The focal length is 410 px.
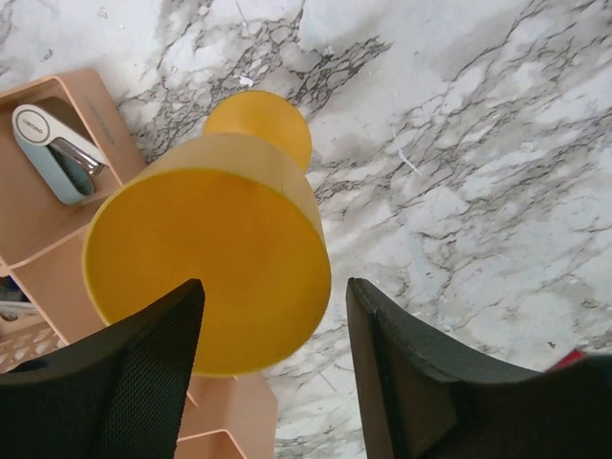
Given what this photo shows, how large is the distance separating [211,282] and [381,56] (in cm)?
17.9

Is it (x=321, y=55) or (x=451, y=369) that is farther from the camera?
(x=321, y=55)

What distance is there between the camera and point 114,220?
13.3 cm

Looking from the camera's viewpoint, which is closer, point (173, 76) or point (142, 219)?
point (142, 219)

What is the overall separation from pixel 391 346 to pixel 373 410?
1.07 inches

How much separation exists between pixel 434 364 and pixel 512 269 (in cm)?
28.8

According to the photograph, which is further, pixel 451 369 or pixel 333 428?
pixel 333 428

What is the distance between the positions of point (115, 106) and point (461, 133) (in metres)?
0.232

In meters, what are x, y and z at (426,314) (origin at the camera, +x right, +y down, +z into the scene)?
(0.100, 0.070, 0.345)

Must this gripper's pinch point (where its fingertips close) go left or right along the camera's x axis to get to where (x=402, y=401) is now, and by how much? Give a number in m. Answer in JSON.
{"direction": "right", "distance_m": 0.030}

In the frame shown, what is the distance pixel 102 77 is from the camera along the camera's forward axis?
0.870 feet

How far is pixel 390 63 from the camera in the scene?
0.853 feet

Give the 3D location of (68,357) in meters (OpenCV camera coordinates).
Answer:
(-0.045, 0.024, 0.077)

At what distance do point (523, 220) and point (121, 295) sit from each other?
10.95 inches

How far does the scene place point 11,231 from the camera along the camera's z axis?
235mm

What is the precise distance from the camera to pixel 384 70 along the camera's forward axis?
0.262 metres

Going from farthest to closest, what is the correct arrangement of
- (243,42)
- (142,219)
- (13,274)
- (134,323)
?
(243,42) > (13,274) > (142,219) > (134,323)

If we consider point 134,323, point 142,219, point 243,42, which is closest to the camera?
point 134,323

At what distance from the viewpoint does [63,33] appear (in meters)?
0.254

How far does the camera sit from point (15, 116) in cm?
24.6

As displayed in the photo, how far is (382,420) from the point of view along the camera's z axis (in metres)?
0.094

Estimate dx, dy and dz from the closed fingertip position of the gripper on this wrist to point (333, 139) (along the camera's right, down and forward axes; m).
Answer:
(0.030, -0.081, 0.133)

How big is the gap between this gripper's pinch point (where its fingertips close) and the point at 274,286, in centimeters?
1.2

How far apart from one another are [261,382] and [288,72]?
0.262m

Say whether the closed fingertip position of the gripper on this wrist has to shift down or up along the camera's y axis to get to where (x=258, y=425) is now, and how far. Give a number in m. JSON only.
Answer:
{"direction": "down", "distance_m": 0.139}

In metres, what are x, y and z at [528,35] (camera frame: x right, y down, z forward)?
(0.134, -0.117, 0.252)

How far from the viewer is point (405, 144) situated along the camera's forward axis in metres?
0.283
